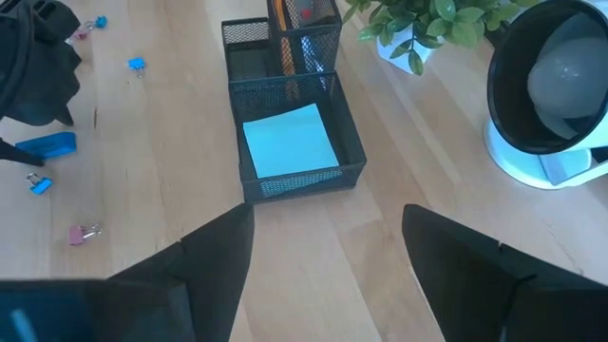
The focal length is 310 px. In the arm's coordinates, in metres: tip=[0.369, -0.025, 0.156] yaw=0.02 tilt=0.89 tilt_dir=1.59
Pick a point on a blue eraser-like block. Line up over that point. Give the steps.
Blue eraser-like block: at (55, 145)
Where the gripper would land: (313, 294)
Offset right in the picture ≈ -0.250 m
Offset up in the picture ≈ 0.128 m
Picture right, in the arm's axes = (cos(yaw), sin(yaw)) = (cos(0.02), sin(0.02)) = (1.000, 0.020)
Picture up, in the arm's axes = (-sin(yaw), cos(yaw)) = (-0.020, 1.000)
Move = offset right × picture right + offset up × picture up = -0.250 × (1.000, 0.020) + 0.128 × (-0.020, 1.000) = (-0.253, 0.123) m
New position = tip + move = (0.369, -0.025) + (-0.253, 0.123) = (0.116, 0.098) m
Distance to move = √((-0.253)² + 0.123²) = 0.281 m
Already lined up (within 0.02 m)? 0.281 ≥ 0.02, so no
